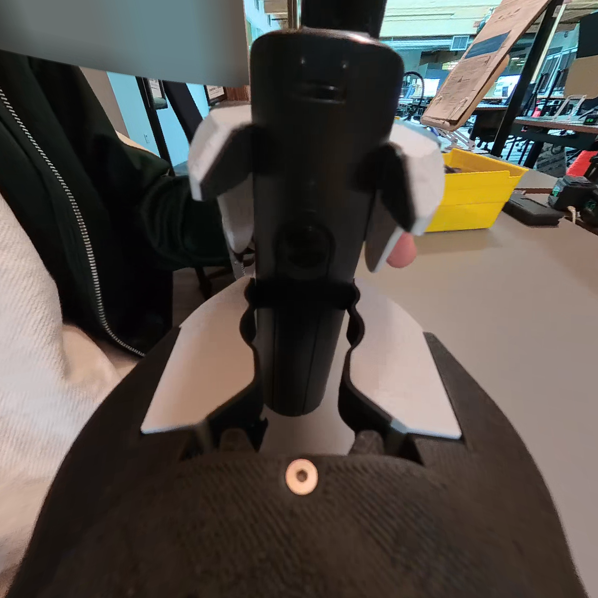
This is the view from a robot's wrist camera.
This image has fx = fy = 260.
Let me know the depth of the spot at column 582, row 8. 4335 mm
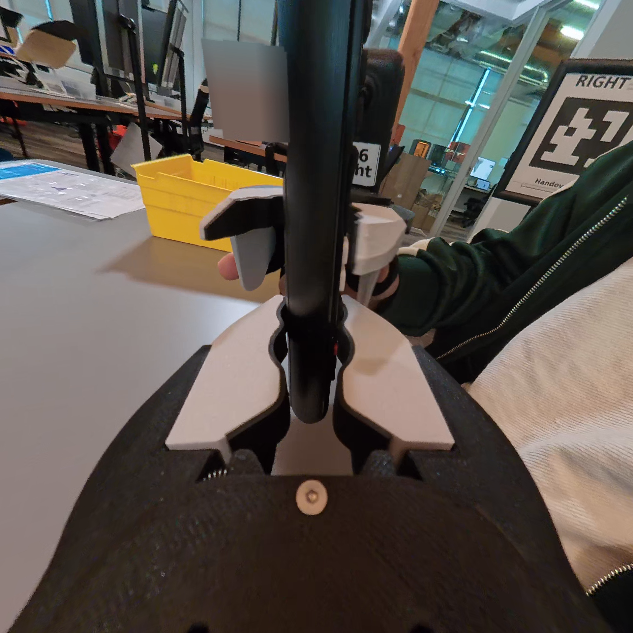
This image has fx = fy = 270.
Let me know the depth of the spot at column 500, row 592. 39 mm
